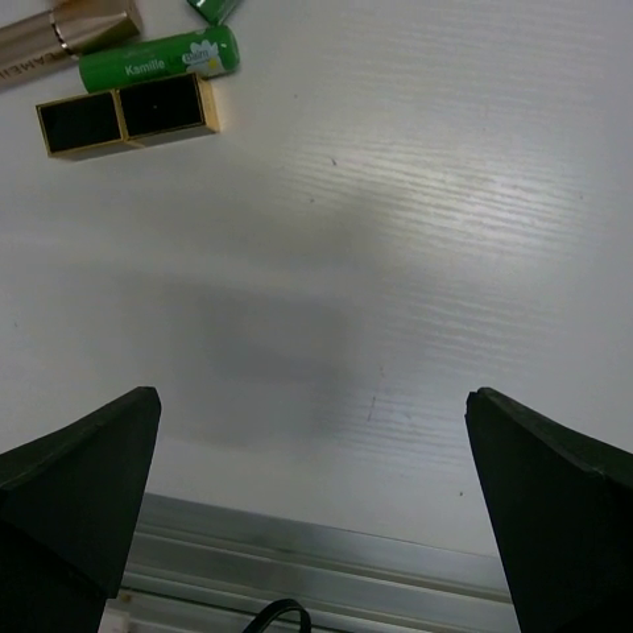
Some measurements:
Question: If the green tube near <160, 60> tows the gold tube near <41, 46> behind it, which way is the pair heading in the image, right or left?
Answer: Right.

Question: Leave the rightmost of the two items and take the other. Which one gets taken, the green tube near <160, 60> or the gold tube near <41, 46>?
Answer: The gold tube.

